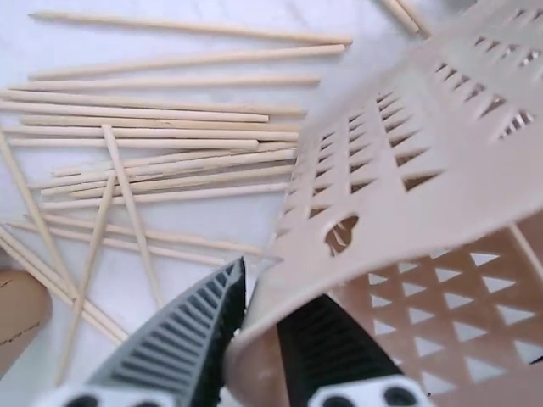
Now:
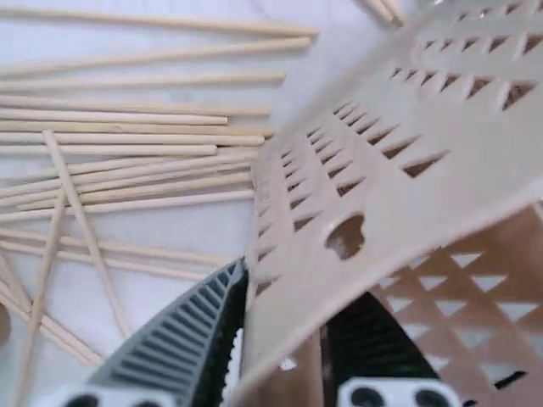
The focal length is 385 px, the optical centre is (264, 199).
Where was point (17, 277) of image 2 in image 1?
[65, 263]
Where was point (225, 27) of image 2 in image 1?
[270, 36]
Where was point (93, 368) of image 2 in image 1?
hidden
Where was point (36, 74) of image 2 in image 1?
[99, 75]
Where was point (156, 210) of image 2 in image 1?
[199, 200]
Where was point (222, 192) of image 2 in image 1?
[261, 184]
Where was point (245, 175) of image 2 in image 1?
[283, 167]
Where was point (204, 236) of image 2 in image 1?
[242, 225]
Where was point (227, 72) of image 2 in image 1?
[270, 75]
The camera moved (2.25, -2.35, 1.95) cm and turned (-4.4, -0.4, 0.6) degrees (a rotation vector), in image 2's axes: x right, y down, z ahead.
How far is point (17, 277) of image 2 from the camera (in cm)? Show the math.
Same point in image 1: (65, 263)
Lens distortion: small
Corrected for the turn = (65, 263) rotated by (4.4, 0.4, -0.6) degrees = (71, 235)
Shift in x = 71 - 17 = 54 px
Pixels from centre = 71 - 264 = -193 px
Depth = (focal length * move right - pixels from centre * move ahead) / shift = (385 * 2.25 - (-193) * 1.95) / 54 = (866.25 - (-376.35)) / 54 = 1242.6 / 54 = 23.0 cm
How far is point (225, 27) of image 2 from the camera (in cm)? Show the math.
Same point in image 1: (270, 36)
Lens distortion: small
Corrected for the turn = (270, 36) rotated by (4.4, 0.4, -0.6) degrees = (271, 0)
Shift in x = 271 - 225 = 46 px
Pixels from centre = 271 - 264 = 7 px
Depth = (focal length * move right - pixels from centre * move ahead) / shift = (385 * 2.25 - 7 * 1.95) / 46 = (866.25 - 13.65) / 46 = 852.6 / 46 = 18.5 cm
